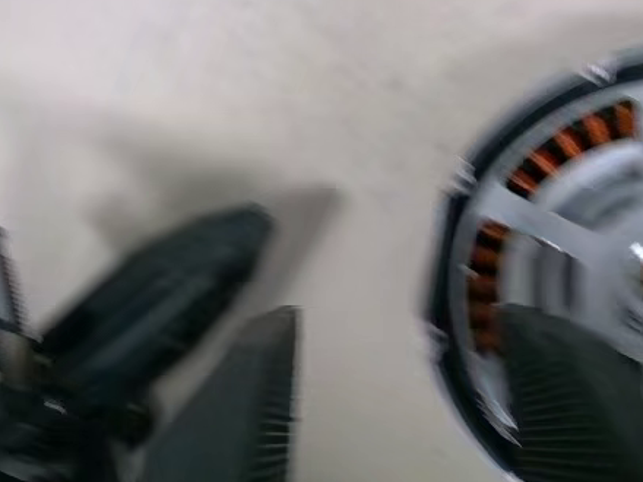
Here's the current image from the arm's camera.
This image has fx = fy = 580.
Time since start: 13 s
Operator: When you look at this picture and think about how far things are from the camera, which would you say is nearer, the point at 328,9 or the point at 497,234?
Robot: point at 497,234
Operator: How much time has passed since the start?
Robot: 13 seconds have passed since the start.
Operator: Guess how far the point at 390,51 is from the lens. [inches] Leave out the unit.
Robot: 6.6
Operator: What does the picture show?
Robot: A wrist-camera view of dark gripper fingers over a pale surface, with a round metal motor part with copper windings on the right and a blurry dark object on the left.
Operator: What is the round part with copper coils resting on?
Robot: A pale, off-white surface
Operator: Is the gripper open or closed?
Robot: Open
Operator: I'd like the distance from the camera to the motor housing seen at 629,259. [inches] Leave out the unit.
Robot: 4.6
